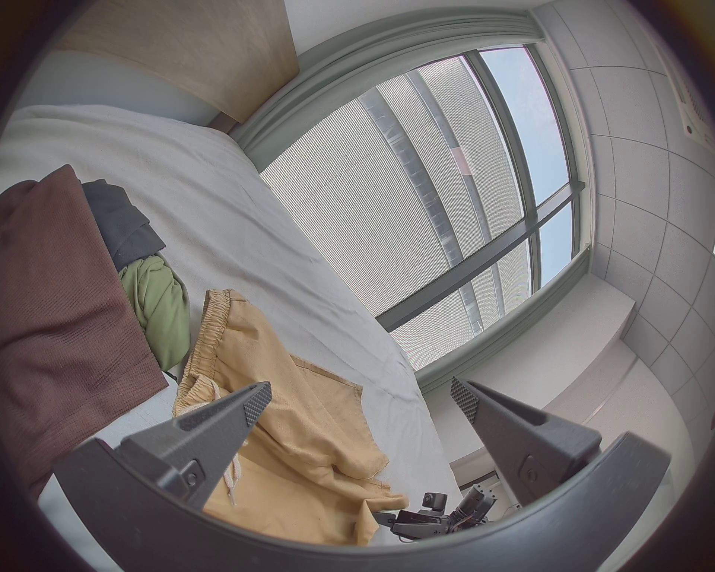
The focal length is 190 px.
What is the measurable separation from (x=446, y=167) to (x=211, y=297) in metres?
1.41

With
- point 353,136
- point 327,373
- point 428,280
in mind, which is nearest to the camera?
point 327,373

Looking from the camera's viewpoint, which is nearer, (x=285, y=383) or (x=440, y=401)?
(x=285, y=383)

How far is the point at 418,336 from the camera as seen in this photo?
5.294 ft

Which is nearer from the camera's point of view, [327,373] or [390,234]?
[327,373]

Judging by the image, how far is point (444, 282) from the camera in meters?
1.44

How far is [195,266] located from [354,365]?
515 millimetres

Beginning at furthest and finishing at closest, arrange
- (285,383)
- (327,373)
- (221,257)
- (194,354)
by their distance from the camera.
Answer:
(327,373)
(221,257)
(285,383)
(194,354)

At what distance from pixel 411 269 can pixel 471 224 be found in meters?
0.59

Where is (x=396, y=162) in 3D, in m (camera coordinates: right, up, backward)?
(0.230, 0.745, -1.029)

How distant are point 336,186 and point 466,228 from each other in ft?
3.30

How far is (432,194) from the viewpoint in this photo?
1.16 meters

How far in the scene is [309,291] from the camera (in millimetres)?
628

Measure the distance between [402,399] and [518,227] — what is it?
1.66 meters

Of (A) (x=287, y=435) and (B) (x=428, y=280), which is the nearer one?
(A) (x=287, y=435)

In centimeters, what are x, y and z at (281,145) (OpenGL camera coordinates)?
(-38.2, 70.1, -79.5)

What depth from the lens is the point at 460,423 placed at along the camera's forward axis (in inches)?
56.24

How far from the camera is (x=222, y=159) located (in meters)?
0.52

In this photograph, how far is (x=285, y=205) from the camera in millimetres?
1037

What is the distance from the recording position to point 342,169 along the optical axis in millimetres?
1003

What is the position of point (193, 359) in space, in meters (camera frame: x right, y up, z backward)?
(-0.184, -0.083, -0.168)

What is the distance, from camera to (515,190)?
48.19 inches

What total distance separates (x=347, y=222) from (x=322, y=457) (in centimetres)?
114.0
